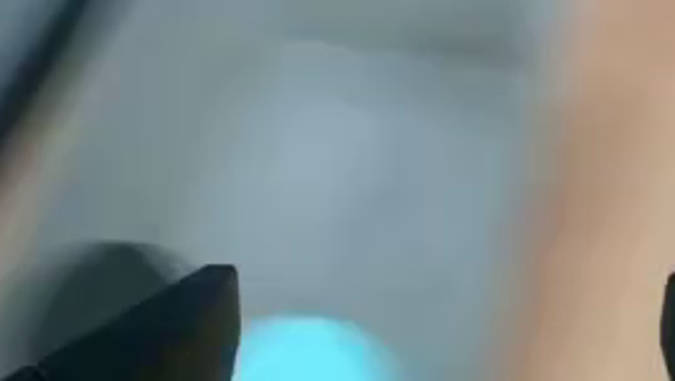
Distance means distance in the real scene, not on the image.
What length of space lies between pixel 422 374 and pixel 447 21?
0.128 metres

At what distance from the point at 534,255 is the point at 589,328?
0.103ft

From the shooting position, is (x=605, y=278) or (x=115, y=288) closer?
(x=115, y=288)

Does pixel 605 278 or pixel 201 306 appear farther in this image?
pixel 605 278

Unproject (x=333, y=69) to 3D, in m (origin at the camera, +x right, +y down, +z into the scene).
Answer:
(-0.001, -0.049, 0.334)

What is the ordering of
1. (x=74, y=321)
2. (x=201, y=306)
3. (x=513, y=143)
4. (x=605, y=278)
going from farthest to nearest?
(x=513, y=143) > (x=605, y=278) > (x=74, y=321) > (x=201, y=306)

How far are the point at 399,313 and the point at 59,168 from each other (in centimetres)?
12.3

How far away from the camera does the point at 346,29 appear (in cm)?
32.8

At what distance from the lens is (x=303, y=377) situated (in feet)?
0.595

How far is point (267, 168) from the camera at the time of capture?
0.322 m

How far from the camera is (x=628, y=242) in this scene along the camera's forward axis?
0.280m

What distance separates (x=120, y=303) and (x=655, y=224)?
182mm

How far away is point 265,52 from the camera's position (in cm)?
34.4

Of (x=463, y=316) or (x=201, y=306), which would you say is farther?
(x=463, y=316)

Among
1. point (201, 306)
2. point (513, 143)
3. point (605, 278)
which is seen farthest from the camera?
point (513, 143)

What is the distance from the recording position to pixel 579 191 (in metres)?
0.292

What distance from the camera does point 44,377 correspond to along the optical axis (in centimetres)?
7.5

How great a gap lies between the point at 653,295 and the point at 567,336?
0.105 feet

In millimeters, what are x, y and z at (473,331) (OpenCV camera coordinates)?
(46, 48, 278)

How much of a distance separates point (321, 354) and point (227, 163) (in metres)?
0.156

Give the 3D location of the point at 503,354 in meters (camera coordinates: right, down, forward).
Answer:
(0.056, 0.054, 0.274)

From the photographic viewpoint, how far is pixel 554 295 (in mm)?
278

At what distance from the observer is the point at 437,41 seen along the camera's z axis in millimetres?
315
